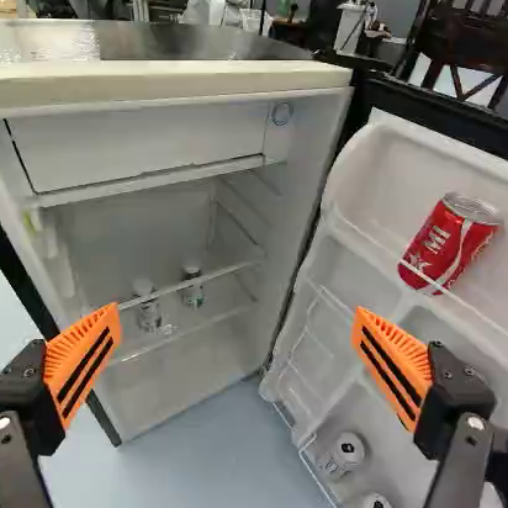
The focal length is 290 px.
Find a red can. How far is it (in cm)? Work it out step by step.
Pixel: (459, 228)
Endpoints: (417, 289), (478, 200)
Size in pixels = sqrt((478 - 417)^2 + (289 - 200)^2) = 108 px
Actual size ≈ 10.8 cm
Depth = focal length * actual size / size in pixels = 290 * 10.8 / 108 = 29.0 cm
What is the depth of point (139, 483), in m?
0.68
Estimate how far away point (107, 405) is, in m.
0.56
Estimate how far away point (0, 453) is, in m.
0.09
